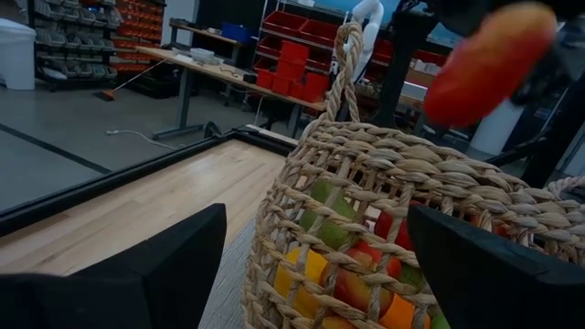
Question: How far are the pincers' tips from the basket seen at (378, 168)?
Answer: about 9.1 centimetres

